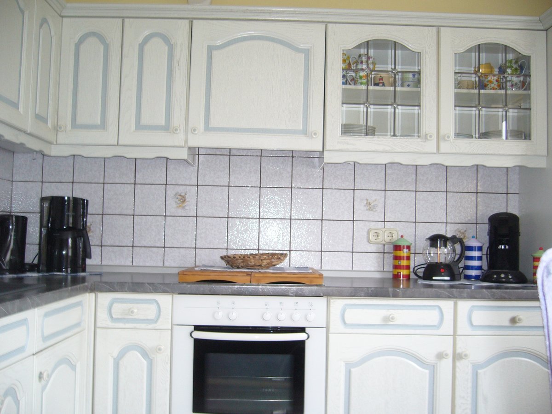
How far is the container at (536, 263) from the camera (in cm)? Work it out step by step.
Edge pixels: (542, 246), (533, 283)
True size ≈ 16.7 cm
Size in the image = sqrt((542 - 533)^2 + (283 - 246)^2) = 38 px
Focal length ≈ 560 px
Depth = focal length * true size / size in the image = 560 * 16.7 / 38 = 246.1 cm
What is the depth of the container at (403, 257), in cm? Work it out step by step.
Edge pixels: (402, 235), (400, 279)
True size ≈ 20.9 cm
Size in the image = sqrt((402 - 400)^2 + (279 - 235)^2) = 44 px
Depth = focal length * true size / size in the image = 560 * 20.9 / 44 = 266.0 cm
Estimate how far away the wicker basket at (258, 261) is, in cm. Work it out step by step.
Edge pixels: (220, 258), (286, 258)
True size ≈ 29.1 cm
Size in the image = 286 - 220 = 66 px
Depth = focal length * true size / size in the image = 560 * 29.1 / 66 = 246.9 cm
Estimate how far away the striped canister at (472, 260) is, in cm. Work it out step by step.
Edge pixels: (473, 235), (472, 280)
True size ≈ 20.3 cm
Size in the image = sqrt((473 - 472)^2 + (280 - 235)^2) = 45 px
Depth = focal length * true size / size in the image = 560 * 20.3 / 45 = 252.6 cm
